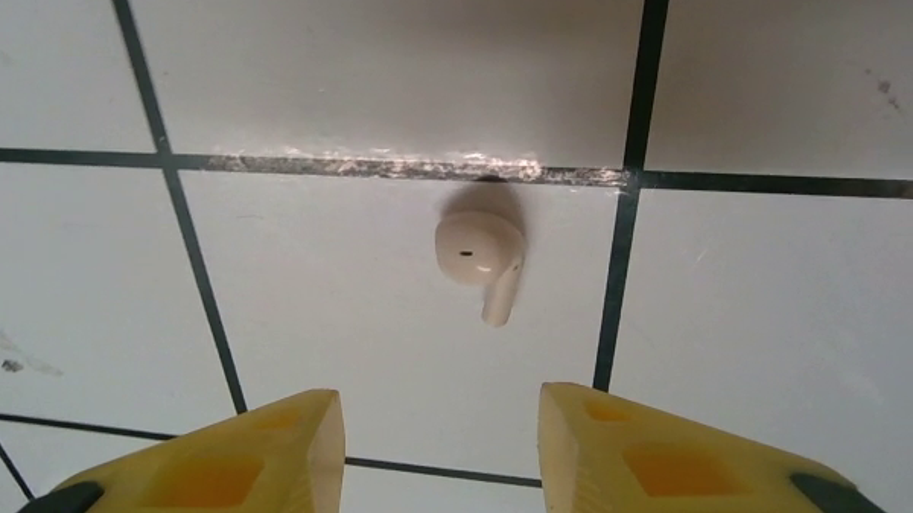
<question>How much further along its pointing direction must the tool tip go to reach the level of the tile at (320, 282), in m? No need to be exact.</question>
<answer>0.05 m more.</answer>
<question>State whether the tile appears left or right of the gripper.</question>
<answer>I'm going with left.</answer>
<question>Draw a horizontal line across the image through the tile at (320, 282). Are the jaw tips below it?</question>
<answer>Yes.</answer>
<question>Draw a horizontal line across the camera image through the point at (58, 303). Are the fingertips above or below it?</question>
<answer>In the camera image, the fingertips are below the point at (58, 303).</answer>
